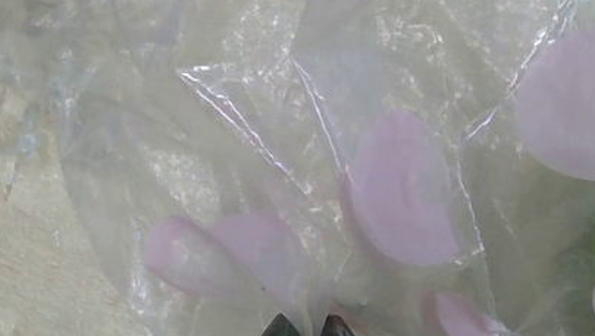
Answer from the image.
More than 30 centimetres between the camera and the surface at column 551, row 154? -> Nope.
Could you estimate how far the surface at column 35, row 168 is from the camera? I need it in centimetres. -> 19.9
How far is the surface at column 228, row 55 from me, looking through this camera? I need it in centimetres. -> 18.0
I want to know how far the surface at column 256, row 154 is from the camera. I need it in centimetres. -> 17.2
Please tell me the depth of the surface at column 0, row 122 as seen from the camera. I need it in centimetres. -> 20.0
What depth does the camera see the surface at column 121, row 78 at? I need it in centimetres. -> 18.8
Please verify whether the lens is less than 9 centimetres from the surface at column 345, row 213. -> Nope.
